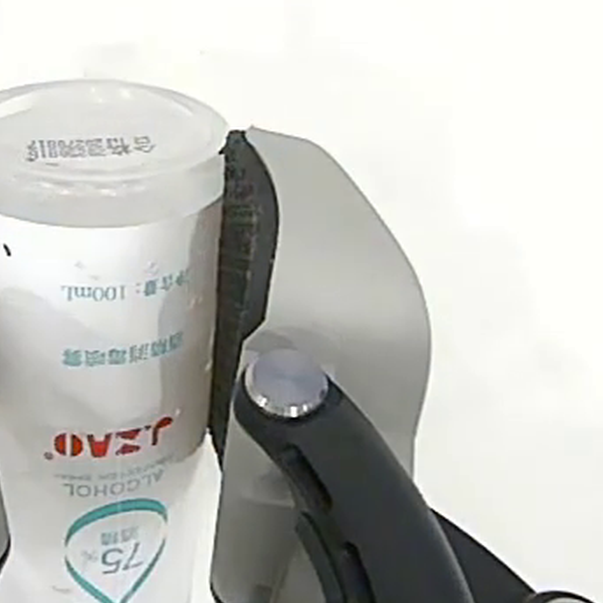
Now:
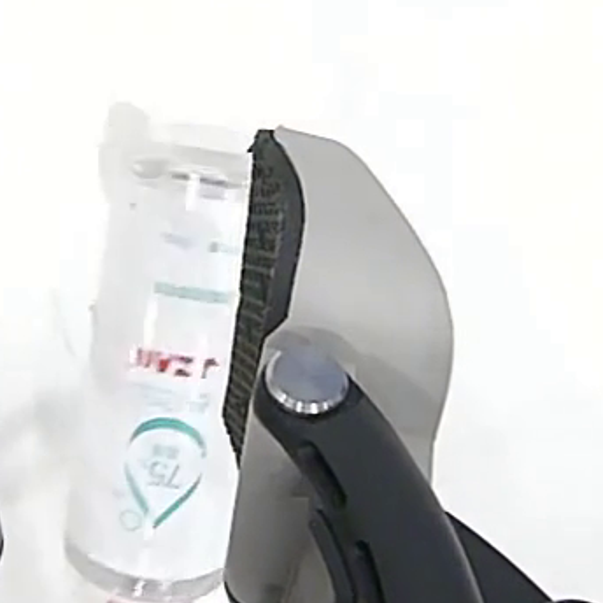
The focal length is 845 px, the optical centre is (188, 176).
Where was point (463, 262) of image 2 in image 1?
hidden
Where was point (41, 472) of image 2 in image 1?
out of view
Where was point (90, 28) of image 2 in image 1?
out of view
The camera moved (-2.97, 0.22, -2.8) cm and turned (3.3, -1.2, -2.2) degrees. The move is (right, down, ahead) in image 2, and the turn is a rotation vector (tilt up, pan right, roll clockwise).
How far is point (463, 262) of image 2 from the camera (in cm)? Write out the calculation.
In image 1: hidden, so can't triangulate
Estimated depth ~ 19.3 cm
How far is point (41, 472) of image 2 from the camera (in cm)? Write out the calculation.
In image 1: out of view, so can't triangulate
Estimated depth ~ 21.2 cm
